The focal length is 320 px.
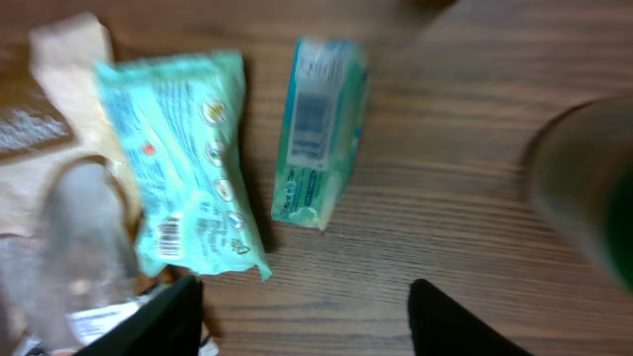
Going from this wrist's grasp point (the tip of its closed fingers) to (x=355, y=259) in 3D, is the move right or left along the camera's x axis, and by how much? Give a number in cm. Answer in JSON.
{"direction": "right", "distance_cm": 2.5}

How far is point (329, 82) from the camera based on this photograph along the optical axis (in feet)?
0.38

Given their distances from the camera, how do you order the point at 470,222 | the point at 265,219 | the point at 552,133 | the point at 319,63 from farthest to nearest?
the point at 265,219 > the point at 470,222 > the point at 552,133 > the point at 319,63

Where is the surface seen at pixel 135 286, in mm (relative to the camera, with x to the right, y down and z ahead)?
(-109, 68, 196)

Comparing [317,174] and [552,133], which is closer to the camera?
[317,174]

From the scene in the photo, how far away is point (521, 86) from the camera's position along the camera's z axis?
149 mm

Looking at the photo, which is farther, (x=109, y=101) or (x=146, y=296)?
(x=146, y=296)

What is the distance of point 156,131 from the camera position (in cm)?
15.8

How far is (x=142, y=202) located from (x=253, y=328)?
114mm

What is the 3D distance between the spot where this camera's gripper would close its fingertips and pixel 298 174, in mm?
51

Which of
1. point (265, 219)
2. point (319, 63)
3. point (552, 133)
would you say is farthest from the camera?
point (265, 219)

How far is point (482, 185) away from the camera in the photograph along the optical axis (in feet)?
0.54

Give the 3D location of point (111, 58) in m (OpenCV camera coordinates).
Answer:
(-0.120, -0.070, 0.189)

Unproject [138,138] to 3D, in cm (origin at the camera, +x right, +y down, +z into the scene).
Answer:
(-8.9, -1.9, 16.2)

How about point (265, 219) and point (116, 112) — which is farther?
point (265, 219)

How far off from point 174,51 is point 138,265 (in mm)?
130

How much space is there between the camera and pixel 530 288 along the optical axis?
6.84 inches

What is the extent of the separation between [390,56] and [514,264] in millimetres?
129

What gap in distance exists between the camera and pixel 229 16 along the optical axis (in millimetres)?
169

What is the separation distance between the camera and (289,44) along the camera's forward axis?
0.17m

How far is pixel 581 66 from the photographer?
0.14 meters

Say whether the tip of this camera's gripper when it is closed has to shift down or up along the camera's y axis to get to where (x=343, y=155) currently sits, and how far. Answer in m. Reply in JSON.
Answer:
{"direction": "up", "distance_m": 0.043}

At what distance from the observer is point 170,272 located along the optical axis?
215 mm

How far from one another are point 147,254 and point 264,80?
12.4cm

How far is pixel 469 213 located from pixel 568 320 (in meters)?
0.08

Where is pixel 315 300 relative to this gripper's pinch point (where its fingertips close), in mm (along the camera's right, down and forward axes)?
(1, 44, 109)

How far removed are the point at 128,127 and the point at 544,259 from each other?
8.92 inches
